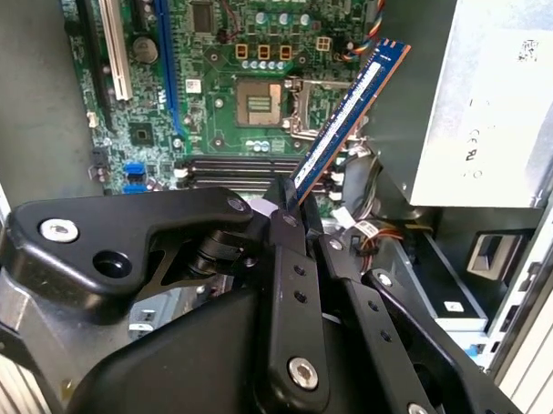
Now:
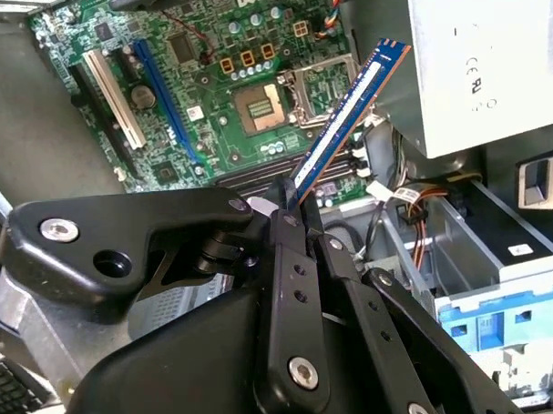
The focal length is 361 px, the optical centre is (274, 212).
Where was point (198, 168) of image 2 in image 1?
[177, 141]
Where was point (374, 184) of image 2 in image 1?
[342, 210]
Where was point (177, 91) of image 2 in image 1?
[182, 58]
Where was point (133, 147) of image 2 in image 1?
[117, 98]
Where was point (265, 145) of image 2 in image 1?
[252, 140]
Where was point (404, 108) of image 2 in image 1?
[396, 150]
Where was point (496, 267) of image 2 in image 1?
[431, 317]
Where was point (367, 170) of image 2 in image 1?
[339, 195]
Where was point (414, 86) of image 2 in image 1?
[420, 137]
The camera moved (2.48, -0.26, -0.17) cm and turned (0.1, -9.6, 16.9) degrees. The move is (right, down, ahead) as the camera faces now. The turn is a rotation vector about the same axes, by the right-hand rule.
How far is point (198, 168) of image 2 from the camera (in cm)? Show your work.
Same point in image 1: (177, 141)
Lens distortion: small
With the camera's turn undone = (177, 141) rotated by (-0.1, 9.6, -16.9) degrees = (223, 166)
Disparity in x = 223 - 198 = 25 px
Pixels from centre = 223 - 274 = -51 px
Depth = (focal length * move right - pixels from centre * move ahead) / disparity = (361 * 2.48 - (-51) * (-0.17)) / 25 = (895.28 - 8.67) / 25 = 886.61 / 25 = 35.5 cm
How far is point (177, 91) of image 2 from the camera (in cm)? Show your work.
Same point in image 1: (182, 58)
Lens distortion: small
With the camera's turn undone = (182, 58) rotated by (-0.1, 9.6, -16.9) degrees = (205, 88)
Disparity in x = 205 - 177 = 28 px
Pixels from centre = 205 - 274 = -69 px
Depth = (focal length * move right - pixels from centre * move ahead) / disparity = (361 * 2.48 - (-69) * (-0.17)) / 28 = (895.28 - 11.73) / 28 = 883.55 / 28 = 31.6 cm
